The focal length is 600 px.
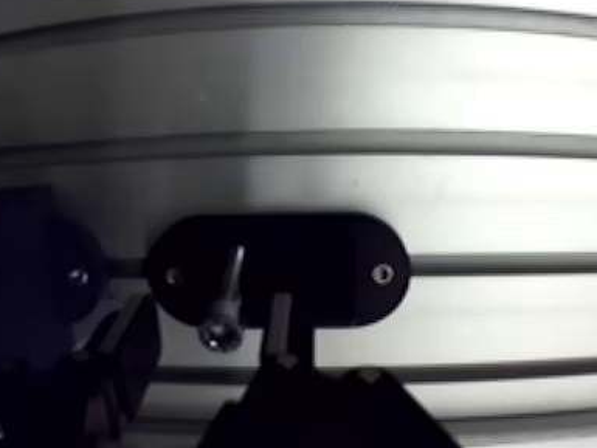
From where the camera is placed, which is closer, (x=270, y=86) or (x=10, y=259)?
(x=10, y=259)

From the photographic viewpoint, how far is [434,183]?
0.750 feet

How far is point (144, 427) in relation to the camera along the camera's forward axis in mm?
259

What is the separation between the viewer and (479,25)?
0.219m

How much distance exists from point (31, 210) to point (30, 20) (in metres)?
0.079

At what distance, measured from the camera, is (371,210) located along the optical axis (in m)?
0.232

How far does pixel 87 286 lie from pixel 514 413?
7.79 inches

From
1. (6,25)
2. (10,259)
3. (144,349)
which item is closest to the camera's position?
(144,349)

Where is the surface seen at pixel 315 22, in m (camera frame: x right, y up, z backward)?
(0.006, 0.078, -0.220)

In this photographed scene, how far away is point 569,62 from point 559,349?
0.124 meters

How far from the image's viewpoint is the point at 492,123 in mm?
221

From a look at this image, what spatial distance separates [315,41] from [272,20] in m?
0.020

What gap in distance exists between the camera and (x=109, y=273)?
0.248 meters

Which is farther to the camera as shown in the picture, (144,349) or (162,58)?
(162,58)

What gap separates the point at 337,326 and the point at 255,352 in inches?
1.74

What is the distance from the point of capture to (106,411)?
126 mm

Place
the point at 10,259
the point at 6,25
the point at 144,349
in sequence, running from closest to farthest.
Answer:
the point at 144,349 → the point at 10,259 → the point at 6,25

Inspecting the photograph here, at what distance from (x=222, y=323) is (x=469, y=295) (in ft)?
0.356

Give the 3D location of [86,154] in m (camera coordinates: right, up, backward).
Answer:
(-0.089, 0.030, -0.239)

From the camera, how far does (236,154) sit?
0.767ft

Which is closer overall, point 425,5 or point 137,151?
point 425,5

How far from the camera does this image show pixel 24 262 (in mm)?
211

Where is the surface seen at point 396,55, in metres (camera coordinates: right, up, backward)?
(0.037, 0.064, -0.218)
